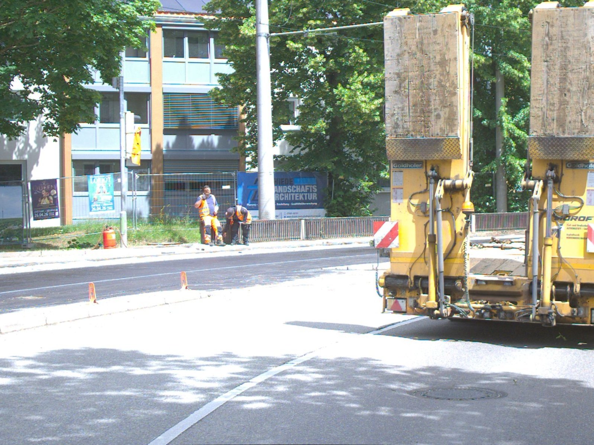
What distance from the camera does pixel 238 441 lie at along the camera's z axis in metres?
7.99

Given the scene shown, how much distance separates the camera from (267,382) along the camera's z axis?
414 inches

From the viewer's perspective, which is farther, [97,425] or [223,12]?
[223,12]

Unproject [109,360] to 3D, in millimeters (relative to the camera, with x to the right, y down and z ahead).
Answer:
(-1749, 1284, 11871)

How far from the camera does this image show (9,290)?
19.4 metres

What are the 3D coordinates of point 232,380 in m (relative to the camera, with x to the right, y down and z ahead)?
(-0.54, 1.31, 10.58)

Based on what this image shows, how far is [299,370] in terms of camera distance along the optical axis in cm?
1132

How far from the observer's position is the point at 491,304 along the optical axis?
1300cm

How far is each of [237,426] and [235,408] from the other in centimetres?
77

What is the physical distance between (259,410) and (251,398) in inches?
20.0

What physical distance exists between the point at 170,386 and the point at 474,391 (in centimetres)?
246

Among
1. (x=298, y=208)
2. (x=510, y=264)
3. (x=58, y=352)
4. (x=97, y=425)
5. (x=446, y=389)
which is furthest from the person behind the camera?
(x=298, y=208)

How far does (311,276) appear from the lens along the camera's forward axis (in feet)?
76.2

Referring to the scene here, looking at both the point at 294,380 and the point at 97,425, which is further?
the point at 294,380

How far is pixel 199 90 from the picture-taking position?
50.0 metres

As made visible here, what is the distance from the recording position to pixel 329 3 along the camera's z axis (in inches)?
1579

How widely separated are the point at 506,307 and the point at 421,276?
36.4 inches

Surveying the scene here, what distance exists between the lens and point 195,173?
50.0m

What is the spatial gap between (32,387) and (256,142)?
3456 cm

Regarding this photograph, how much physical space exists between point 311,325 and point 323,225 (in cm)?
2124

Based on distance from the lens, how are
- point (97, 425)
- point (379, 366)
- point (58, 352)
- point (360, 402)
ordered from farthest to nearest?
point (58, 352) → point (379, 366) → point (360, 402) → point (97, 425)

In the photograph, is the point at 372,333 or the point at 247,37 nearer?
the point at 372,333

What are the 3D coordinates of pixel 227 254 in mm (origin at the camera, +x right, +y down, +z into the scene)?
(-1695, 763, 30758)
